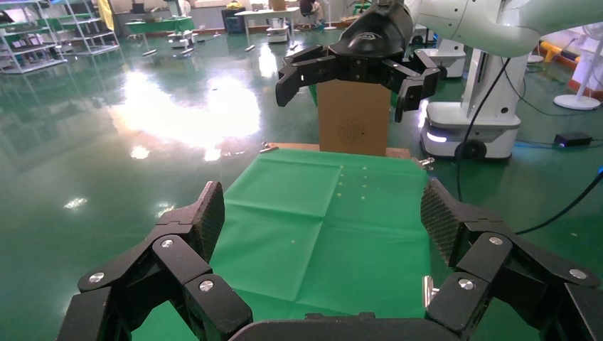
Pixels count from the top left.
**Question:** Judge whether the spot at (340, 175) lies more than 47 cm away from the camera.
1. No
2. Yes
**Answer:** 2

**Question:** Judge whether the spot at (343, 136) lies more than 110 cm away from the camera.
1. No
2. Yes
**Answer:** 2

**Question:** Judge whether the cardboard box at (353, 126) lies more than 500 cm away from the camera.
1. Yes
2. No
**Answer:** 2

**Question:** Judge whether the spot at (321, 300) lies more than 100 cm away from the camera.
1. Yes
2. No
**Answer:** 2

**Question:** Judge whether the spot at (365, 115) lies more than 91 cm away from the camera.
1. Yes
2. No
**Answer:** 1

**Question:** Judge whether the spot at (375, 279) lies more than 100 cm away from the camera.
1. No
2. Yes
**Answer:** 1

